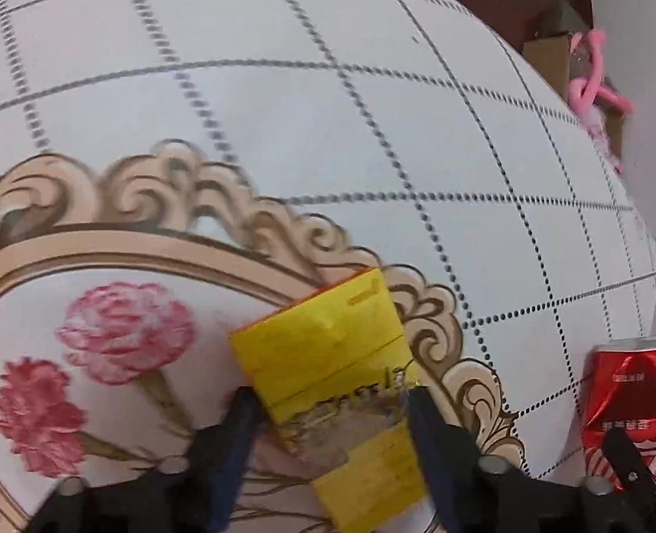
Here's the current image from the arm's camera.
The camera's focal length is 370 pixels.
depth of the point at (428, 427)
Give it in centimeters. Number only.
Answer: 9.1
how far away is the point at (301, 16) from the point at (20, 315)
Give it in centimeters. Number only.
Answer: 16.2
Estimate the camera's range to the point at (497, 107). Give it in centimeters. Number only.
Answer: 16.7
Which of the two, the point at (296, 248) or the point at (455, 515), is further from the camera?
Answer: point at (296, 248)
How far is the point at (20, 315) from where the picture was taken? Give it in centimeters. Number only.
Answer: 9.5
